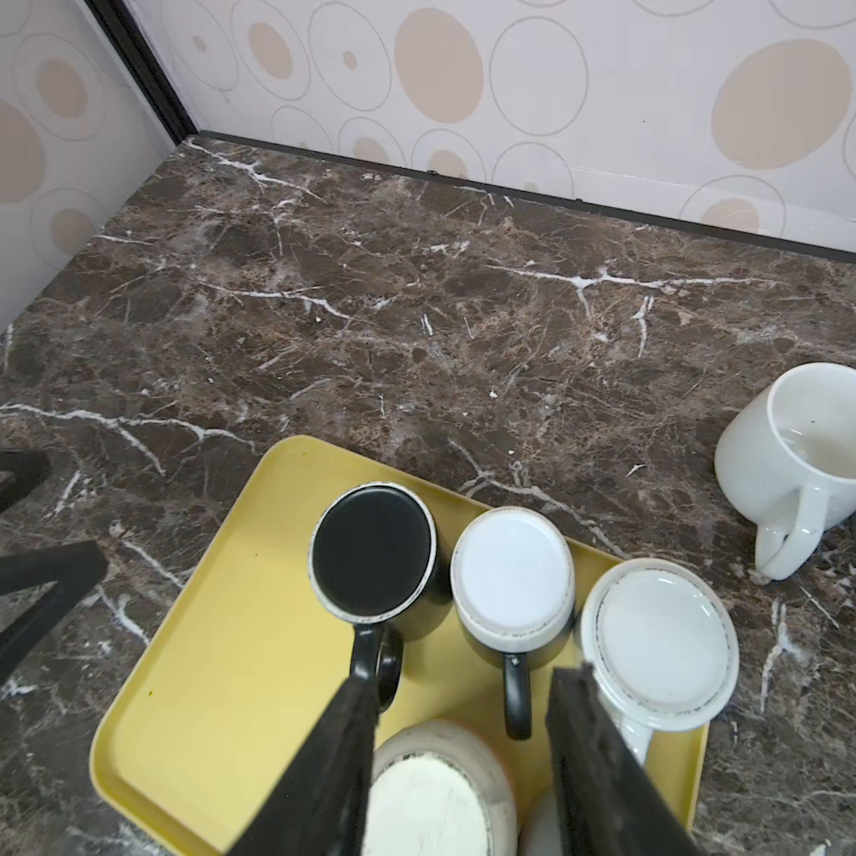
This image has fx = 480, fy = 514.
Operator: Which would a vertical shutter slit moving right-to-left across the frame expose first, the bottom-up black mug at (379, 581) or the white mug at (841, 444)?
Robot: the white mug
Operator: Suppose a tracker confused the two and placed the white mug at (841, 444) at the bottom-up black mug at (379, 581)'s location. In the image, is its error toward the right or left?
Robot: left
